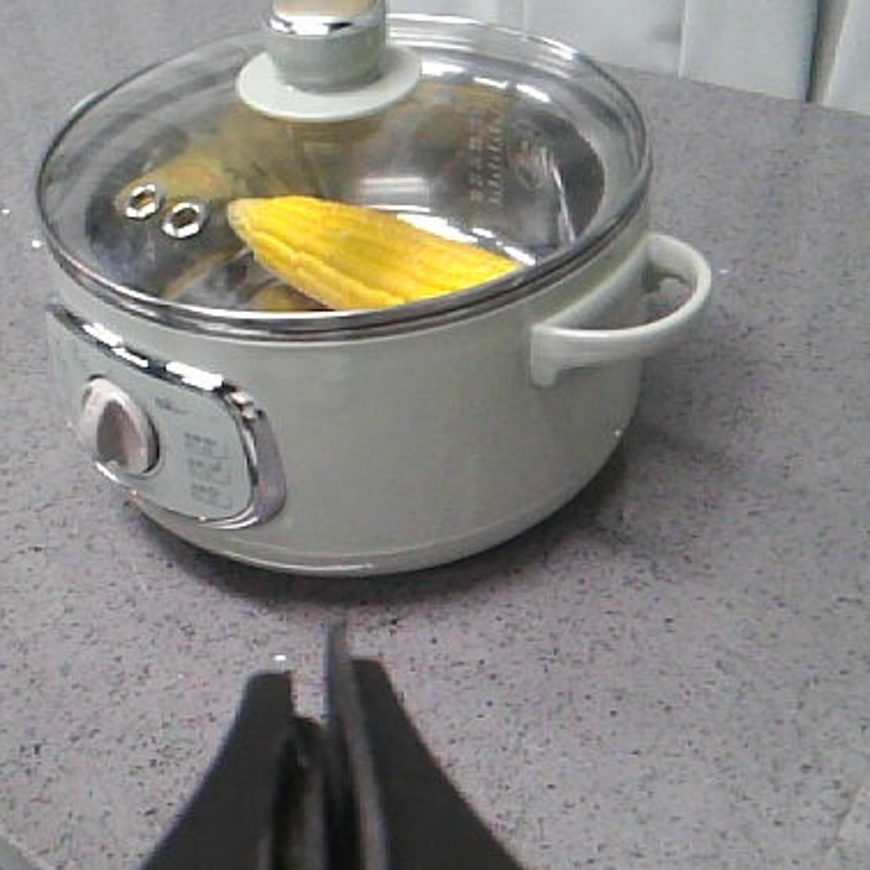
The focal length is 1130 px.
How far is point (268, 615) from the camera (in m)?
0.45
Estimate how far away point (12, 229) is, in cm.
70.2
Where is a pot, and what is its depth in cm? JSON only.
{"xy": [301, 437], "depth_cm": 38.2}
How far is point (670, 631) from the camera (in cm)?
42.7
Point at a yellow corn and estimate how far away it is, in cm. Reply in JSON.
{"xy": [354, 257], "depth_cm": 47.6}
